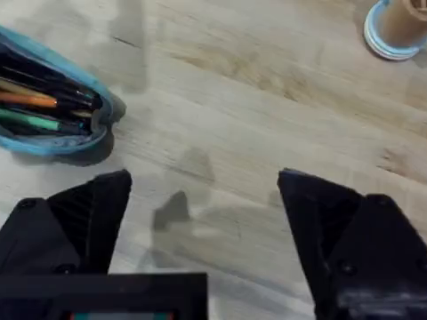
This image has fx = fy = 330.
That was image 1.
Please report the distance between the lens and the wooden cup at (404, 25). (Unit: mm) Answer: about 376 millimeters
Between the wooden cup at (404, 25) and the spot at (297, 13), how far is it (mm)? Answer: about 128 millimeters
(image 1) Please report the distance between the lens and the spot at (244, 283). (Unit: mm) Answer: about 378 millimeters
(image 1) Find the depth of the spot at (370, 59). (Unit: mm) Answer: about 429 millimeters
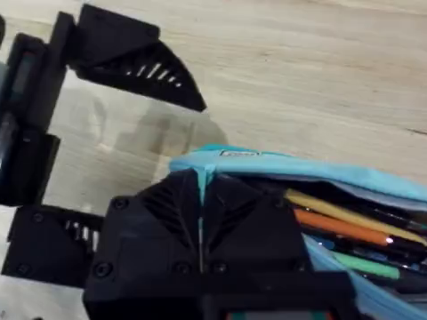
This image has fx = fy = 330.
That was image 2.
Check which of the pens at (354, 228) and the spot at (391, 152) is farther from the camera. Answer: the spot at (391, 152)
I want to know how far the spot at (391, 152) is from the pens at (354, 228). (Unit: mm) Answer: about 99 millimeters
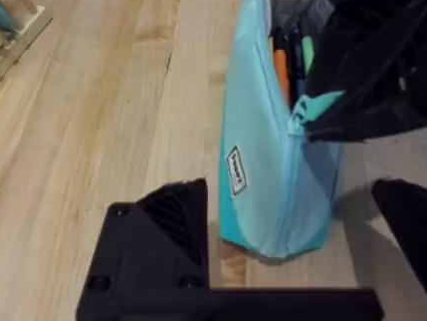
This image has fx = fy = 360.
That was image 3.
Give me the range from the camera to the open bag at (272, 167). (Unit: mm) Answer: about 219 millimeters
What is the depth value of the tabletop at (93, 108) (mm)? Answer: about 361 millimeters
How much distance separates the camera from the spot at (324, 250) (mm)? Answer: about 268 millimeters
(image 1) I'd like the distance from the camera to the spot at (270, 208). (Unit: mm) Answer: about 393 millimeters
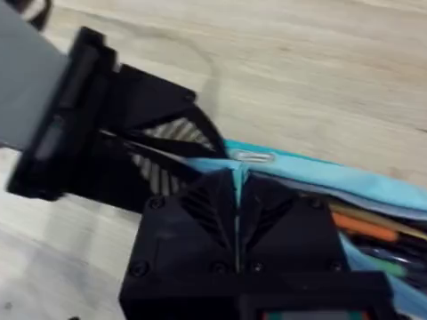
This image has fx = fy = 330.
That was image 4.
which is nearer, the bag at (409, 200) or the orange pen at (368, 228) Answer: the bag
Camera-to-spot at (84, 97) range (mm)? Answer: about 191 millimeters
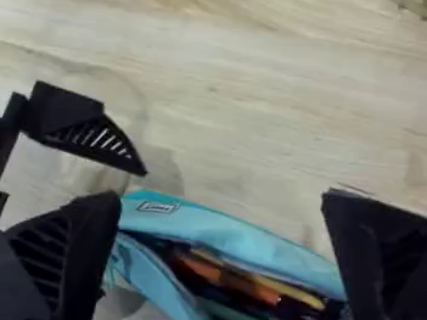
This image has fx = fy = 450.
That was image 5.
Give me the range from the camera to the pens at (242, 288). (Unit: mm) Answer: about 341 millimeters
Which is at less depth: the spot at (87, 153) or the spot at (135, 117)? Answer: the spot at (87, 153)
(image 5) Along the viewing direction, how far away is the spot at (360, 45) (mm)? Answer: about 429 millimeters
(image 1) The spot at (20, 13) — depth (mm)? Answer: about 411 millimeters
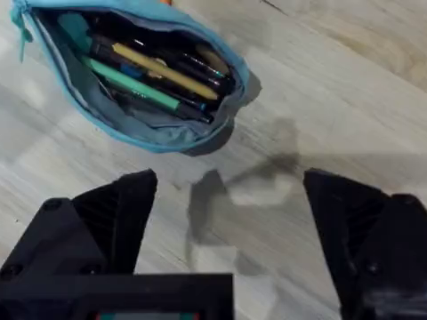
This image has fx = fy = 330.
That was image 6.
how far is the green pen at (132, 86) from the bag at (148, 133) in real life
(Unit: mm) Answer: about 65 millimeters
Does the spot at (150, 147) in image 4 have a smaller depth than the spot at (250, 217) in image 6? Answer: yes
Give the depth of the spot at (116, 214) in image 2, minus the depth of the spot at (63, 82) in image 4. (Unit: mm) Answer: -50 millimeters
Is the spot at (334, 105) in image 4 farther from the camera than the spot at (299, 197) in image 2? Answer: yes
